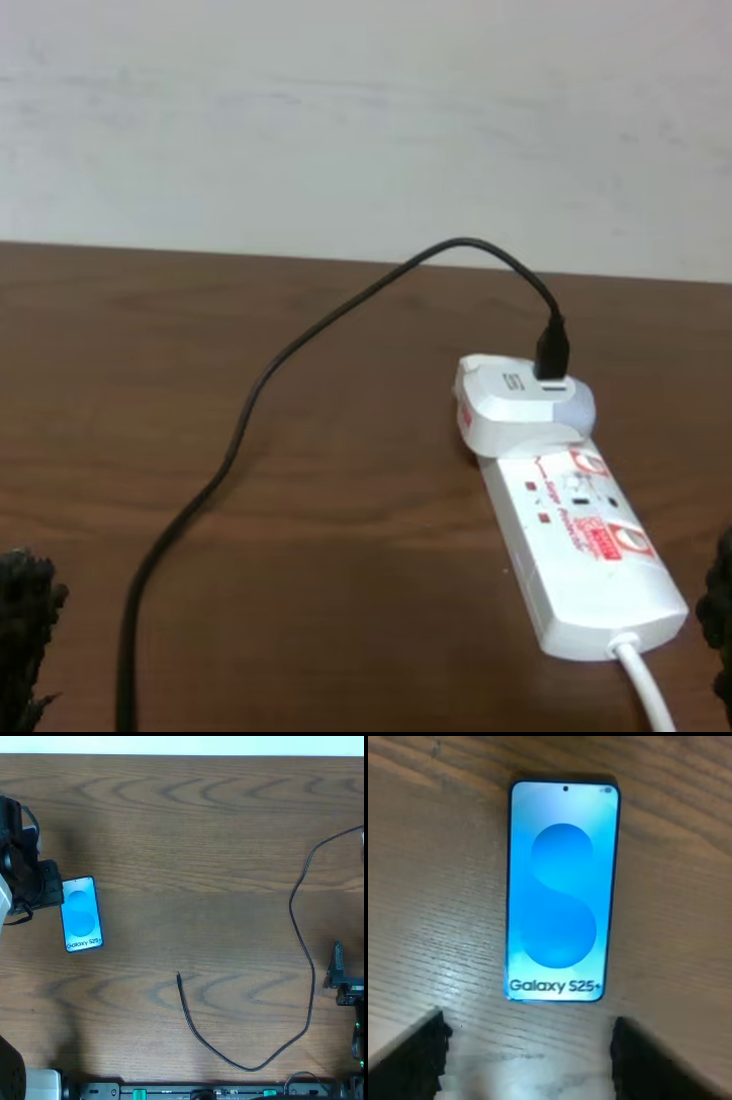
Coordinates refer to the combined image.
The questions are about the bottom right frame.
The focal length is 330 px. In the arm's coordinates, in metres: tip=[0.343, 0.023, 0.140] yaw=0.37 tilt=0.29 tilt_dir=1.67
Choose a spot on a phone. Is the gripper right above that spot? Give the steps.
Phone: at (562, 888)
Going straight down, the gripper lands at: (511, 930)
Gap right in the picture ≈ 0.035 m
Gap up in the picture ≈ 0.030 m
Picture right, in the arm's axes = (cos(yaw), sin(yaw)) = (cos(0.37), sin(0.37)) = (0.932, 0.362)
Picture up, in the arm's axes = (-sin(yaw), cos(yaw)) = (-0.362, 0.932)
Move = gap right × picture right + gap up × picture up = 0.035 × (0.932, 0.362) + 0.030 × (-0.362, 0.932) = (0.022, 0.041) m
Target = tip + move = (0.343, 0.023) + (0.022, 0.041) = (0.365, 0.064) m
Distance to move = √(0.022² + 0.041²) = 0.047 m
Lined up (within 0.02 m)? 0.047 ≥ 0.02, so no
